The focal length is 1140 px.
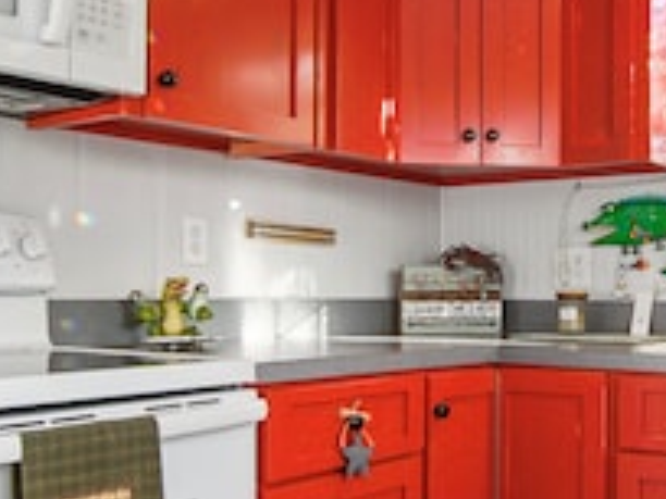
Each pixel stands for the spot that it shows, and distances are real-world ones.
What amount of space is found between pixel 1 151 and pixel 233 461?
827mm

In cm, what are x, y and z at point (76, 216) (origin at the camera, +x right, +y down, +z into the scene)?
(-52, -7, 252)

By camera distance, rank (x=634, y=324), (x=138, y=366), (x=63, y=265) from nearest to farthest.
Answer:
(x=138, y=366), (x=63, y=265), (x=634, y=324)

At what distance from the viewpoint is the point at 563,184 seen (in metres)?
3.23

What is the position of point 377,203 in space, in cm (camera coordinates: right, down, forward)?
(13, -13, 328)

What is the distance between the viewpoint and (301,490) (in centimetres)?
219

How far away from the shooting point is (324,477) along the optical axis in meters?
2.24

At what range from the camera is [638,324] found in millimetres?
3034

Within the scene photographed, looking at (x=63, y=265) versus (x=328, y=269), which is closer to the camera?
(x=63, y=265)

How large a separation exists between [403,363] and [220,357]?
42 cm

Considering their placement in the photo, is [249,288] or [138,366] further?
[249,288]

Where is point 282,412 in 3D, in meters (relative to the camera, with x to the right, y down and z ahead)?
(-0.08, 0.30, 2.15)

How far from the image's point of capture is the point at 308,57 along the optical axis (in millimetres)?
2614

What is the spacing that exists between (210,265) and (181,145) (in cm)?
29

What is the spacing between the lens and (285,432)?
2.16 m

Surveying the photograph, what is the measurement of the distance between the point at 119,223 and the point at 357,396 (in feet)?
2.25

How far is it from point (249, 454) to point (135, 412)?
281mm

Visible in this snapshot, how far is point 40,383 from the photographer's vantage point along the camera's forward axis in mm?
1730

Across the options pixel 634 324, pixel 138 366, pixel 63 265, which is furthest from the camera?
pixel 634 324

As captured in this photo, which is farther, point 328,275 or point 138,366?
point 328,275

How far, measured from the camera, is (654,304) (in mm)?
3052

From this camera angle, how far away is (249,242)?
114 inches

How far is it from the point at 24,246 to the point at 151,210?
37cm
